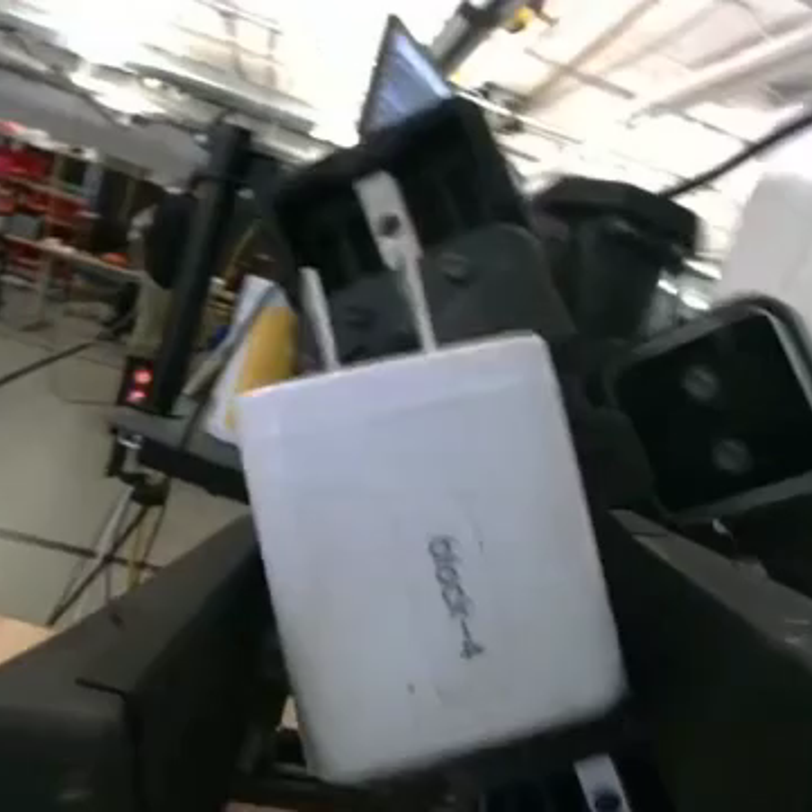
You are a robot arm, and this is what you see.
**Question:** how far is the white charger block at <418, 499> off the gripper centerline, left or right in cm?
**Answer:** 0.5 cm left

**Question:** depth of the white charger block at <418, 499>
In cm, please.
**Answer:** Roughly 8.8 cm

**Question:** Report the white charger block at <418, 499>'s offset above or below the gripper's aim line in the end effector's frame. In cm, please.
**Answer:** 1.5 cm up

